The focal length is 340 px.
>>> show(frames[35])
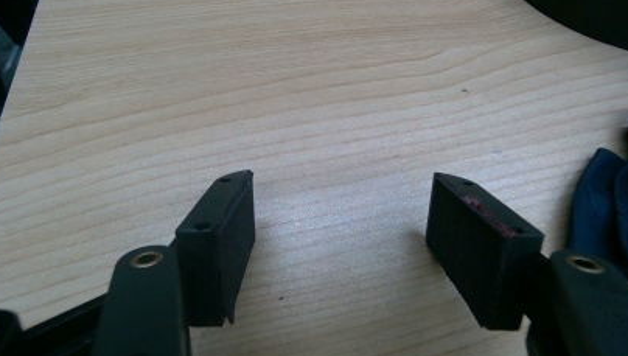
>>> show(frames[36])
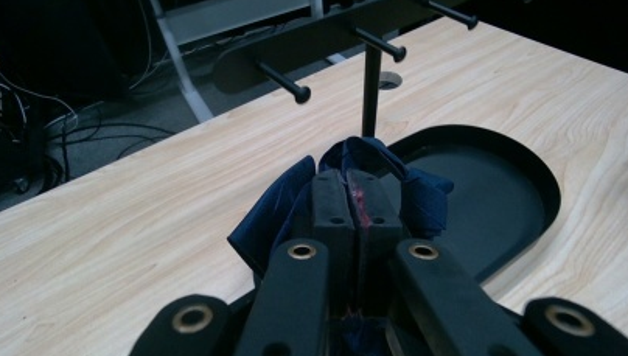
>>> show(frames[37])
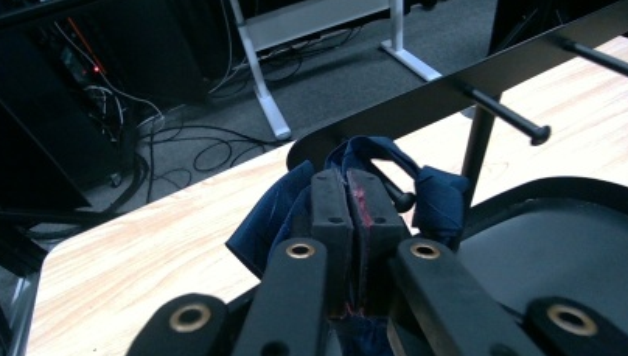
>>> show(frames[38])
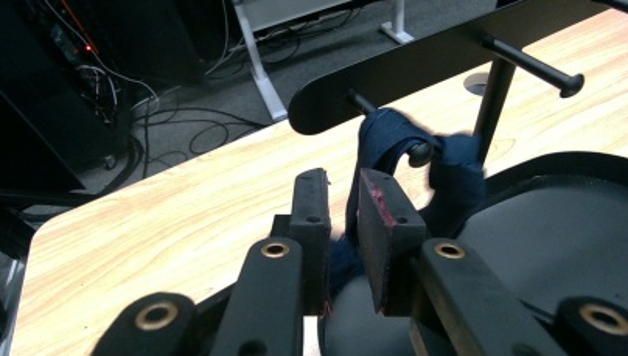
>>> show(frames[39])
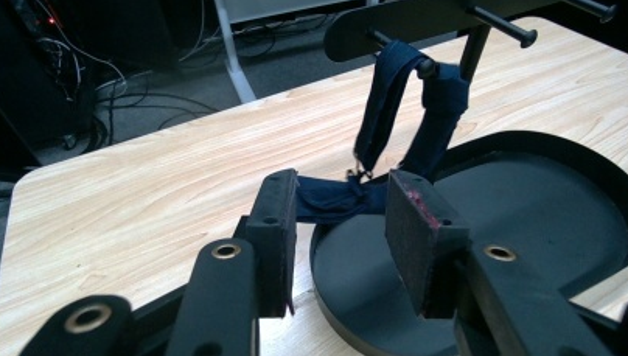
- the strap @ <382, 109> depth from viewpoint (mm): 153
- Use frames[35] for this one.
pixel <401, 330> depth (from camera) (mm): 94
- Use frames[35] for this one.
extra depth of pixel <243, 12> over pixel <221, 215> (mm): 95
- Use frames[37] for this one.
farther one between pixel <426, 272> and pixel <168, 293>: pixel <168, 293>
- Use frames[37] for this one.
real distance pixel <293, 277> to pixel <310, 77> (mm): 1778
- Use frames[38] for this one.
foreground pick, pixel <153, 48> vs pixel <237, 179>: pixel <237, 179>
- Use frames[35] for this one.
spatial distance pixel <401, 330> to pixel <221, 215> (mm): 61
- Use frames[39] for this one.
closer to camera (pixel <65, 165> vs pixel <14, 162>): pixel <65, 165>
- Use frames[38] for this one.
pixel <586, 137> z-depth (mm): 332
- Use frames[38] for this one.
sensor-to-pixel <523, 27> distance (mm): 146
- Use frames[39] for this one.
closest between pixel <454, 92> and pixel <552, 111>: pixel <454, 92>
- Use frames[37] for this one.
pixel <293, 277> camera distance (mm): 62
